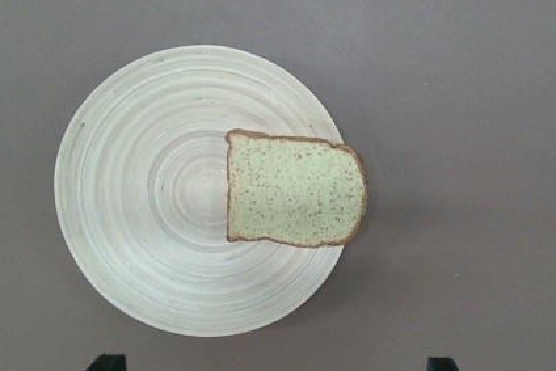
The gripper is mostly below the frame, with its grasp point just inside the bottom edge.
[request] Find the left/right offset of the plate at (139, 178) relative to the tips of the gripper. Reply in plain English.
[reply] Around 6.7 inches to the left.
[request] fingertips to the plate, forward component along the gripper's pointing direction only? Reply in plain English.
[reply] 14.7 inches along the approach axis.
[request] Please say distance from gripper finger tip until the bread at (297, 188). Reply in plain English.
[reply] About 13.5 inches straight-line.
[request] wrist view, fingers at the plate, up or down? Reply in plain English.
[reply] Go up to aim at the plate.
